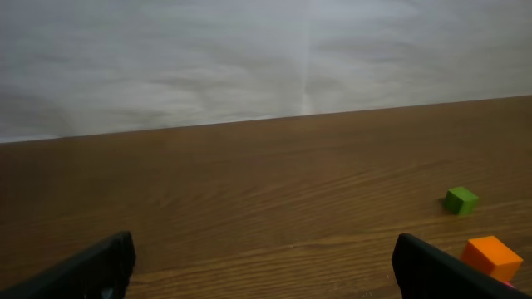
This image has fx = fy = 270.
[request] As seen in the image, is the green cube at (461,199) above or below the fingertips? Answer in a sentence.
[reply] The green cube at (461,199) appears above the fingertips in the image.
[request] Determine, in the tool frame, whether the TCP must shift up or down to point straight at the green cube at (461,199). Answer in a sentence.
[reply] In the end effector's frame, the vertical direction toward the green cube at (461,199) is down.
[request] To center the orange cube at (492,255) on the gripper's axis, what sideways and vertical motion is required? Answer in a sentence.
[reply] Move 7.2 inches to the right and 3.9 inches down.
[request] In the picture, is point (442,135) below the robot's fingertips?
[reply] No.
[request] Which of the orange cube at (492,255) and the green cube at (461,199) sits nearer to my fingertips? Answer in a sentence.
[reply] Closer one's the orange cube.
